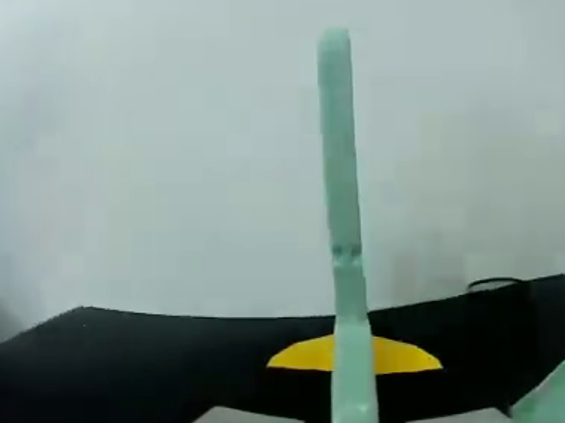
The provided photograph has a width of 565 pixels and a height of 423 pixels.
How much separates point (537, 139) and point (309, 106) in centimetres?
57.9

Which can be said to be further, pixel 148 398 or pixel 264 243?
pixel 264 243

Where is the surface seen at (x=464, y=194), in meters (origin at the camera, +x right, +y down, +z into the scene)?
(0.380, -0.033, 0.584)

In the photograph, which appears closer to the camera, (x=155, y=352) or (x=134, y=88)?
(x=155, y=352)

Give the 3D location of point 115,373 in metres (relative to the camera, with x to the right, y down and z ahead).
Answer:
(-0.233, 0.209, 0.333)

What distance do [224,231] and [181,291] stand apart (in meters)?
0.153

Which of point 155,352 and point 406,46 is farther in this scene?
point 406,46

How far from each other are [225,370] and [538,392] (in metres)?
0.359

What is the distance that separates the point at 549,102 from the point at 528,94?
8.6 cm

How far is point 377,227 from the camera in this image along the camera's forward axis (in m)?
0.586

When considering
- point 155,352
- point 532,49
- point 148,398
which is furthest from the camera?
point 532,49

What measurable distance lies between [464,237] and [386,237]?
180 millimetres

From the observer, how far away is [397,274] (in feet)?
1.934

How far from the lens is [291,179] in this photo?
1.913 ft

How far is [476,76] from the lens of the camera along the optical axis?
57.5 cm

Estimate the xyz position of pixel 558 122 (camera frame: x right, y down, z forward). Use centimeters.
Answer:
(70.7, -22.9, 56.1)

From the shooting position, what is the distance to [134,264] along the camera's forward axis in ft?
1.940

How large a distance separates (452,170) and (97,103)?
783 millimetres

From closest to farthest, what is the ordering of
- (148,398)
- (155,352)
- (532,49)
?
(148,398)
(155,352)
(532,49)

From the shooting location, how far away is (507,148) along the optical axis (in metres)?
0.580

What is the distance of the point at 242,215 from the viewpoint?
1.922ft

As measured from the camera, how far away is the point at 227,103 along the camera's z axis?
57.8 cm

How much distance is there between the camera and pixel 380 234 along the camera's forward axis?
1.926 ft
